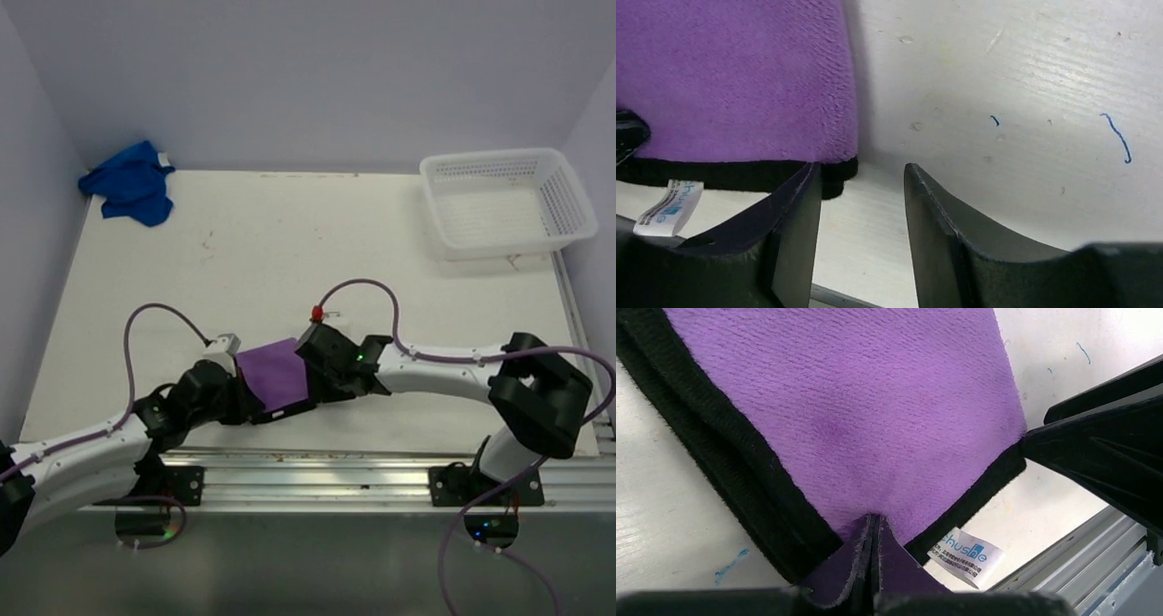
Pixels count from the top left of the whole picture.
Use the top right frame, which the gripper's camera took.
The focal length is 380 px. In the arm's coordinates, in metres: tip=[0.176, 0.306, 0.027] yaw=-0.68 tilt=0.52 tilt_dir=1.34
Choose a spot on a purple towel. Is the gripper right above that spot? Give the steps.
Purple towel: at (706, 17)
Going straight down, the gripper lands at: (872, 153)
Offset right in the image ≈ -0.060 m
Offset up in the image ≈ 0.058 m
Image right, in the arm's axes = (cos(yaw), sin(yaw)) = (cos(-0.68), sin(-0.68)) = (0.778, -0.629)
Image up, in the arm's axes = (-sin(yaw), cos(yaw)) = (0.629, 0.778)
Move = offset right * image right + offset up * image up = -0.060 * (0.778, -0.629) + 0.058 * (0.629, 0.778) = (-0.010, 0.083) m
New position = tip + move = (0.176, 0.306) + (-0.010, 0.083) = (0.166, 0.389) m
Length of the move = sqrt((-0.010)^2 + 0.083^2) = 0.084 m
Lined up (within 0.02 m)? 0.084 >= 0.02, so no
